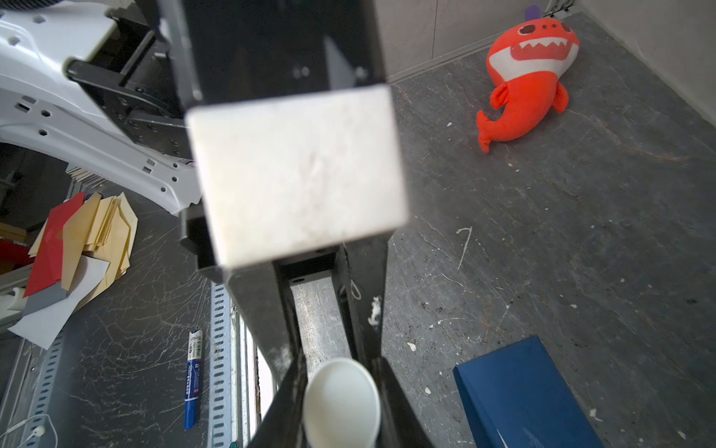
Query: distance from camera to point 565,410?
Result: The camera sees point 565,410 at a depth of 0.295 m.
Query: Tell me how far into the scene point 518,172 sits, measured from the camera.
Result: The depth of point 518,172 is 0.415 m.
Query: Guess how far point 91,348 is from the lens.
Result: Looking through the camera, point 91,348 is about 0.481 m away.
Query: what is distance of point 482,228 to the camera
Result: From where the picture was taken, point 482,228 is about 0.396 m away.
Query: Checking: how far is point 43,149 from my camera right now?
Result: Point 43,149 sits 0.256 m from the camera.
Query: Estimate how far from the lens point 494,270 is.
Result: Point 494,270 lies at roughly 0.369 m from the camera.
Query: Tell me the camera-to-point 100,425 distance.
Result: Point 100,425 lies at roughly 0.421 m from the camera.
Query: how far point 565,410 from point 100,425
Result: The direct distance between point 565,410 and point 100,425 works out to 0.690 m.
